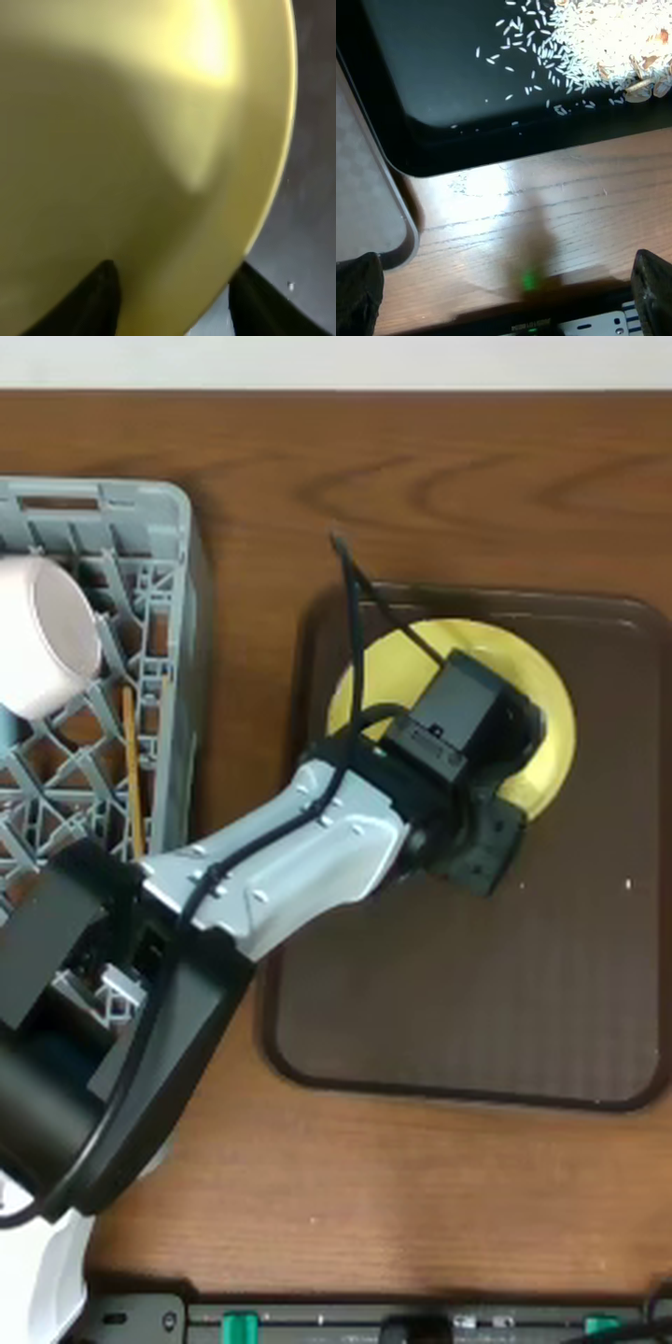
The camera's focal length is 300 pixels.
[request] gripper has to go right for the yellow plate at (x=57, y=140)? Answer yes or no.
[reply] No
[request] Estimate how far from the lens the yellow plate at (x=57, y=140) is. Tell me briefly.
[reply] Around 8.9 centimeters.
